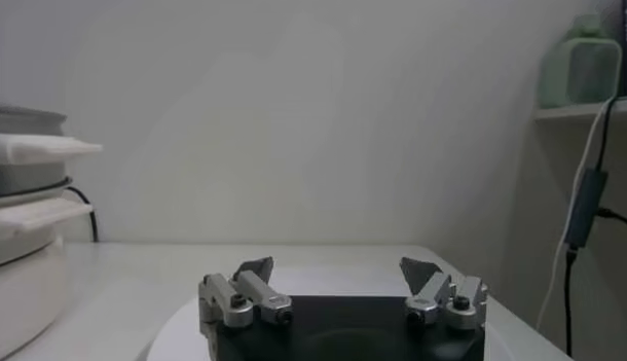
Operator: How far apart are the point at (515, 185) and the point at (602, 180) in real space, point to point, in mm? Roughly is fine.
Robot: 197 millimeters
Operator: From the camera, how far is the point at (139, 201), in mm? Roughly is fine.
Robot: 620 millimeters
Operator: What is the depth value of the point at (90, 278), in mm? Roughly is fine.
Robot: 473 millimeters
Operator: How far does the point at (515, 185) lie from the point of view of this shot, in mm? Roughly is fine.
Robot: 694 millimeters
Operator: How far into the scene is the point at (124, 175), counting from the camera, in mm? Roughly is fine.
Robot: 612 millimeters
Operator: Farther one, the point at (390, 249) or the point at (602, 180)?
Robot: the point at (390, 249)
